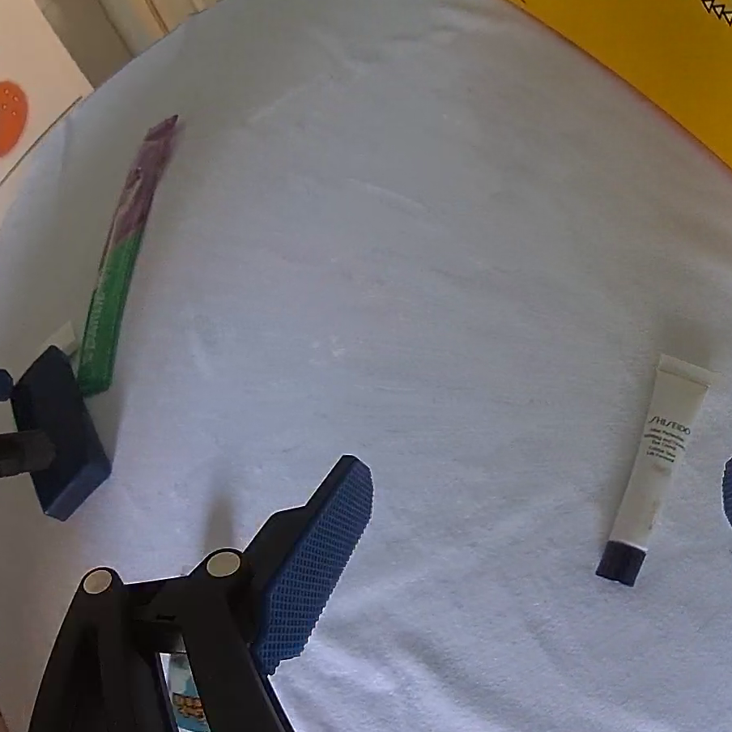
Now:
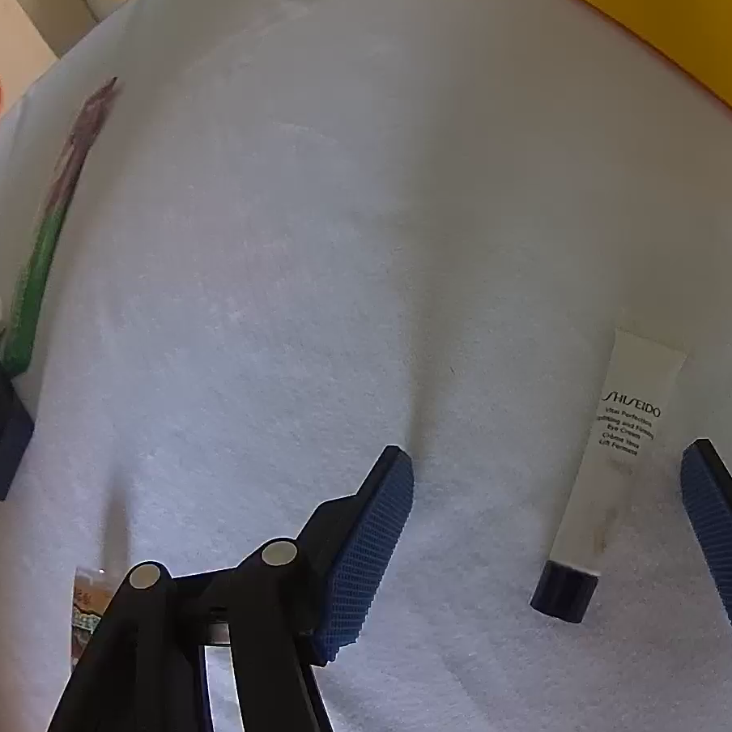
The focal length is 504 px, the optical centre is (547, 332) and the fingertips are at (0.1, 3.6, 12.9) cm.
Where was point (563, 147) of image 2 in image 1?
[609, 214]
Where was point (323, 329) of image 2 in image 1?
[425, 364]
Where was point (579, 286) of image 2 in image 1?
[626, 332]
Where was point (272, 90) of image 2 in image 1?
[346, 145]
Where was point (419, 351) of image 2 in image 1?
[506, 384]
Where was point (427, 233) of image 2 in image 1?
[503, 284]
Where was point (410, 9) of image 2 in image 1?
[467, 76]
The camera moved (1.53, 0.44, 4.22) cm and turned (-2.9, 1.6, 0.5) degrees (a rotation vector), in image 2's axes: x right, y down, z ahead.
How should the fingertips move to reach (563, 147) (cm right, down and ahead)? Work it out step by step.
In image 1: (609, 214)
Lens distortion: too large to triangulate
Estimated depth ≈ 16.3 cm
Right of the camera ≈ 0.6 cm
Down from the camera ≈ -6.3 cm
From the fingertips = (right, down, depth) - fingertips = (0.6, -6.3, 16.3) - (0.1, 3.6, 12.9) = (0.5, -9.9, 3.4) cm
Between the fingers? no
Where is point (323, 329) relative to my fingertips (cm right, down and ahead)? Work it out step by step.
In image 1: (425, 364)
Lens distortion: too large to triangulate
Estimated depth ≈ 14.1 cm
Right of the camera ≈ -6.8 cm
Down from the camera ≈ -0.1 cm
From the fingertips = (right, down, depth) - fingertips = (-6.8, -0.1, 14.1) - (0.1, 3.6, 12.9) = (-6.9, -3.7, 1.2) cm
Between the fingers? no
